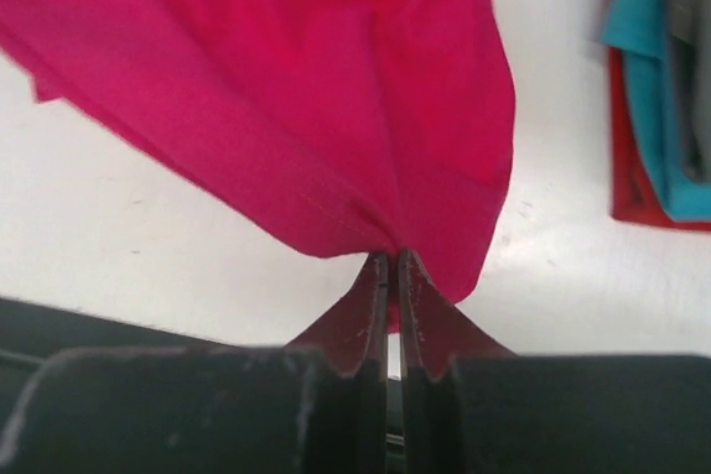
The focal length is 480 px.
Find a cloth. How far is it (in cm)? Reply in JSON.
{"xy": [284, 86], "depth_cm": 24.8}
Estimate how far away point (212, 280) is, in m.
0.28
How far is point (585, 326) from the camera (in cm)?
27.2
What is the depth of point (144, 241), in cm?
27.8
